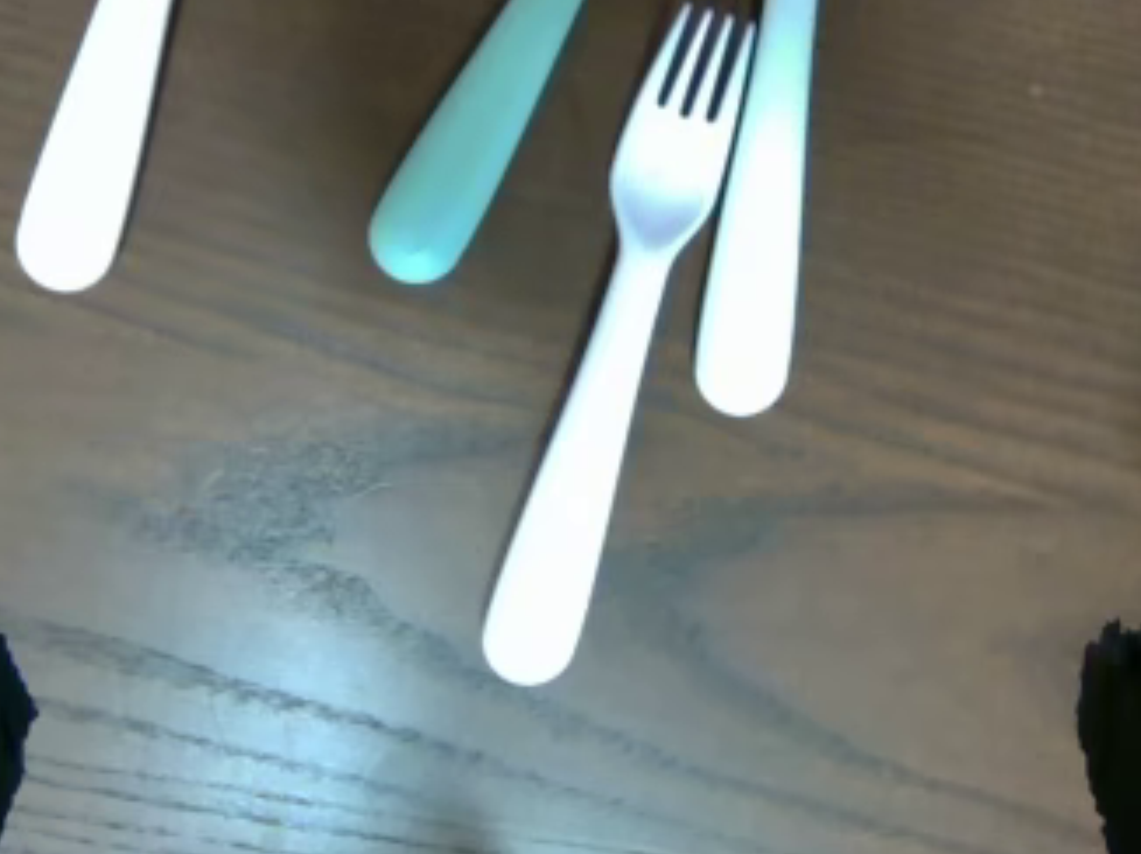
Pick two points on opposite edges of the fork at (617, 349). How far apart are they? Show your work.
True size ≈ 16.5 cm
Edge pixels: (523, 685), (713, 11)
Apparent size = √((713 - 523)² + (685 - 11)²) = 700 px
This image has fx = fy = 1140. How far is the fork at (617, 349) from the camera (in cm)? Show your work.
Depth = focal length · true size / apparent size = 1140 · 16.5 / 700 = 26.9 cm
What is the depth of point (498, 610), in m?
0.267
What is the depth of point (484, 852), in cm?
26.9
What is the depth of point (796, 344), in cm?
27.3
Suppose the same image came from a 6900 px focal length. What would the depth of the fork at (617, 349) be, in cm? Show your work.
Depth = focal length · true size / apparent size = 6900 · 16.5 / 700 = 162.6 cm
